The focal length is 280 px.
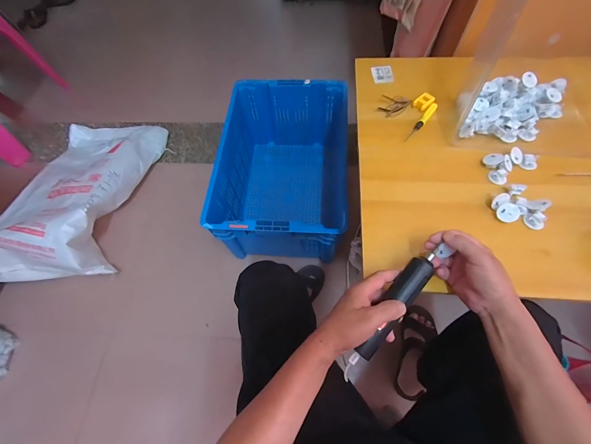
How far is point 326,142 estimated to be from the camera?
117.5 centimetres

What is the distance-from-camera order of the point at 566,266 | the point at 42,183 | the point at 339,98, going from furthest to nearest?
1. the point at 42,183
2. the point at 339,98
3. the point at 566,266

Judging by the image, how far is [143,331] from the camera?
1030mm

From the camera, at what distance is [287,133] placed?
3.860 ft

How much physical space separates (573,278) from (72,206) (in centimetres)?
129.7

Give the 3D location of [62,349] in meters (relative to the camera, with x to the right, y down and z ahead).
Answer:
(-0.792, 0.432, 0.948)

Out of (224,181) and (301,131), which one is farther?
(301,131)

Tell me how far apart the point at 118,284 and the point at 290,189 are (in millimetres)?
743

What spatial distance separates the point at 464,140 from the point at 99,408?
1248 mm

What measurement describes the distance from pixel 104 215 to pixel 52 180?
25.0cm

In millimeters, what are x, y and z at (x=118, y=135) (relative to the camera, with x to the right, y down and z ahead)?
(-837, -410, 1319)

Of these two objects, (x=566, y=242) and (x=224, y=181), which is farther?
(x=224, y=181)

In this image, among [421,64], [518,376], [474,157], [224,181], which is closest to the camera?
[518,376]

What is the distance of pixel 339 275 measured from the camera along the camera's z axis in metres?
0.95

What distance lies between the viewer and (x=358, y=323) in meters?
0.35

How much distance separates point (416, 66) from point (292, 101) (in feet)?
1.50

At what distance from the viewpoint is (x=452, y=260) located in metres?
0.44

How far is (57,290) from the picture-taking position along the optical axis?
98.9 cm

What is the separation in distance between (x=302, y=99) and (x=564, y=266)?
0.87 meters

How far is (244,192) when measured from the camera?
1.11 meters

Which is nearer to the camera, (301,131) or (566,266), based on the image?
(566,266)

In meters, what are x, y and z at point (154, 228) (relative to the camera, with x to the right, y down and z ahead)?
(-0.581, 0.028, 1.148)

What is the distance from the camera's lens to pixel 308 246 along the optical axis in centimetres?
92.2
